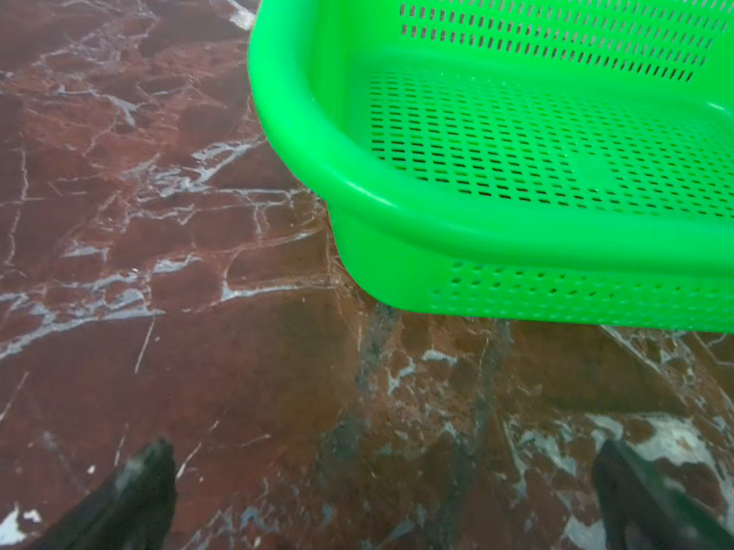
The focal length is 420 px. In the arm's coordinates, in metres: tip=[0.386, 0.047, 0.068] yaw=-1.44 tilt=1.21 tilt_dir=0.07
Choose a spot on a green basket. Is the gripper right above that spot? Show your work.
Green basket: pixel (598, 117)
Where the gripper would land: (345, 515)
Offset right in the image ≈ 0.169 m
Offset up in the image ≈ 0.227 m
Image right, in the arm's axes = (cos(yaw), sin(yaw)) = (cos(-1.44), sin(-1.44)) = (0.130, -0.991)
Image up, in the arm's axes = (-sin(yaw), cos(yaw)) = (0.991, 0.130)
Move = offset right × image right + offset up × image up = 0.169 × (0.130, -0.991) + 0.227 × (0.991, 0.130) = (0.247, -0.138) m
Goal = tip + move = (0.386, 0.047) + (0.247, -0.138) = (0.633, -0.091) m
Distance to move = √(0.247² + (-0.138)²) = 0.283 m
Lined up (within 0.02 m)? 0.283 ≥ 0.02, so no
